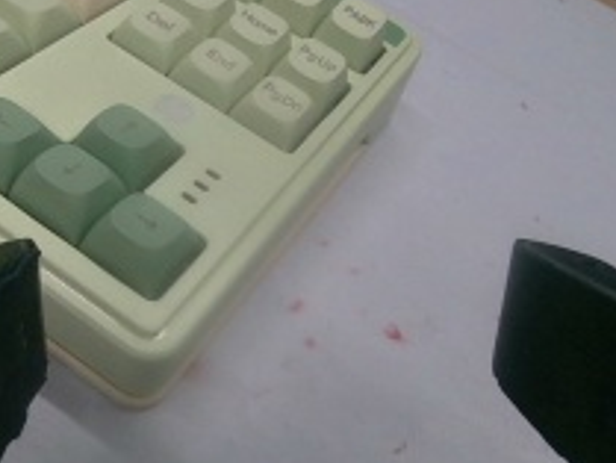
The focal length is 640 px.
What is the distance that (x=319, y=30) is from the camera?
0.194m

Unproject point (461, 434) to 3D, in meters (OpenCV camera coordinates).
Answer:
(0.037, 0.050, 0.162)

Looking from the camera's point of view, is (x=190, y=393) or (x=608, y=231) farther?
(x=608, y=231)

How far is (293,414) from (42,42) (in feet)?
0.356

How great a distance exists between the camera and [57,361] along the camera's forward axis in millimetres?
129

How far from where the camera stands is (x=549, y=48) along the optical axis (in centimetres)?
33.7

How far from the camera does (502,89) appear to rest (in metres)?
0.290

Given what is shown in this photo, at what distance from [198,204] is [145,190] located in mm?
12

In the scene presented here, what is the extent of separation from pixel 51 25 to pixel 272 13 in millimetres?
61

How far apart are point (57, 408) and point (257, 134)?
0.081 meters

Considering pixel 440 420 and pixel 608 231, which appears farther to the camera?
pixel 608 231

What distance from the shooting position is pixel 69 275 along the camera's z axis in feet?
0.388

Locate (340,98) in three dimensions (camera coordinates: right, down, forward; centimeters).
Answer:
(0.8, -3.7, 18.3)

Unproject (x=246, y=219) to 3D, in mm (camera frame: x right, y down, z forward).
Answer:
(-14, -3, 144)

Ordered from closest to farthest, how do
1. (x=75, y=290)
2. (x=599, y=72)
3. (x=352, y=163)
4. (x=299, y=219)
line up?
(x=75, y=290) < (x=299, y=219) < (x=352, y=163) < (x=599, y=72)

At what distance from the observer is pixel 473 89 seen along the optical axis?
0.280 meters

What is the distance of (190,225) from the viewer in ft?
0.430

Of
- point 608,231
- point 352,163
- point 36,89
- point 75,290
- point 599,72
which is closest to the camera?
point 75,290

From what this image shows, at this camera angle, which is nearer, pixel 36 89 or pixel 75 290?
pixel 75 290

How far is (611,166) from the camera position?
283 millimetres

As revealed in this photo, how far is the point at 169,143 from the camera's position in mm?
145

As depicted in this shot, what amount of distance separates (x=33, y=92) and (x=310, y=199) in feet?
0.239

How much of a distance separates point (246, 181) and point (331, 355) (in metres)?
0.048
